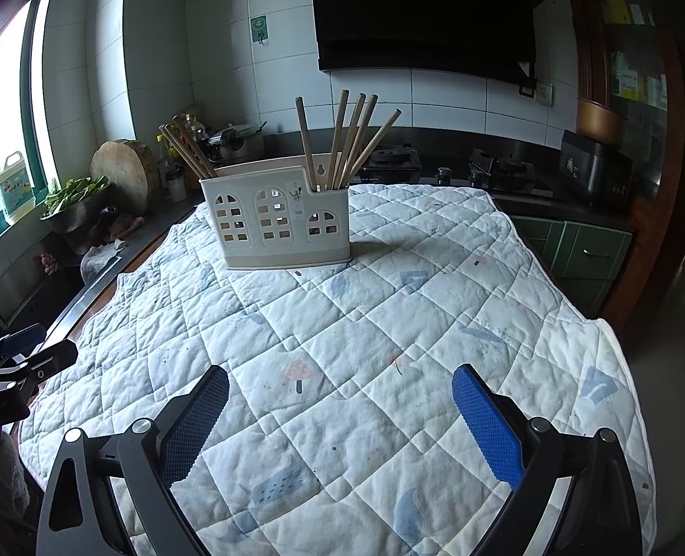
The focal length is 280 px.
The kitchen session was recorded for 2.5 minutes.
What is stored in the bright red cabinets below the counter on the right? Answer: Those cabinets are green, not red, and their contents aren't visible.
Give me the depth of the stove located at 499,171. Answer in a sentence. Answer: I'd say 79.6 centimeters.
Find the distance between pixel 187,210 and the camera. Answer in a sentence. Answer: That's 73.8 centimeters.
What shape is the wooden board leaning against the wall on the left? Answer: Round
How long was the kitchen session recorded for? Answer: 2.5 minutes
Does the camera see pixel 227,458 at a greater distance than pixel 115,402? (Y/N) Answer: N
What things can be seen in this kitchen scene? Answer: A quilted cloth, a plastic holder with wooden sticks, a stove, leafy greens, a cutting board, cabinets and gripper fingers.
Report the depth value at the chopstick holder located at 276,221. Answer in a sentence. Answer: I'd say 35.0 centimeters.
